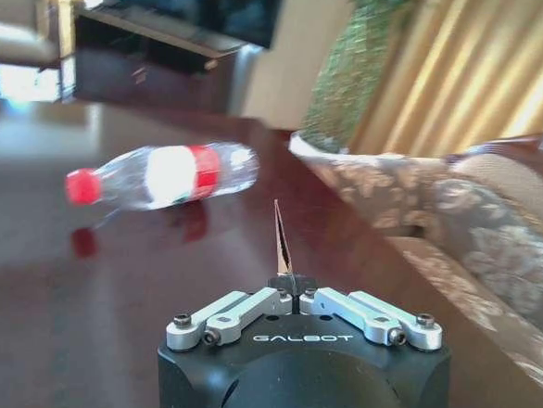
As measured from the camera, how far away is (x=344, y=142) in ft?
6.88

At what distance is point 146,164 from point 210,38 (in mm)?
2133

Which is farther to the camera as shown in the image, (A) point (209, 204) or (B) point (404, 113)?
(B) point (404, 113)

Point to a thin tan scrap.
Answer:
[283, 238]

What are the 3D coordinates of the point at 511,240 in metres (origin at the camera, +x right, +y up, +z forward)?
(0.774, -0.118, 1.154)

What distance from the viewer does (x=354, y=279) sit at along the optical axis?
386 mm

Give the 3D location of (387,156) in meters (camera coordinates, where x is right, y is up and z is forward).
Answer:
(0.472, 0.194, 1.464)

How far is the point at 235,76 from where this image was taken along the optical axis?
8.367 feet

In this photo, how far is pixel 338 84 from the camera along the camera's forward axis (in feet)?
6.38

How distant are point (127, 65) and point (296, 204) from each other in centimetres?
205.2

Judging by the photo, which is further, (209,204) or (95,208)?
(209,204)

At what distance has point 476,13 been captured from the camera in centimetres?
198.1

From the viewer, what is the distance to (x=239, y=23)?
2172mm

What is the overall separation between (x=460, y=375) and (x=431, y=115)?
2.22 m

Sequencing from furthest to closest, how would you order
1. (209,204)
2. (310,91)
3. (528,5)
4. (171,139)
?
(310,91)
(528,5)
(171,139)
(209,204)

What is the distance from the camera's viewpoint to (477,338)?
14.09 inches

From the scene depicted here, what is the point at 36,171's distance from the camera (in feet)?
1.33

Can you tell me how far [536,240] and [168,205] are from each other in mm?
1202
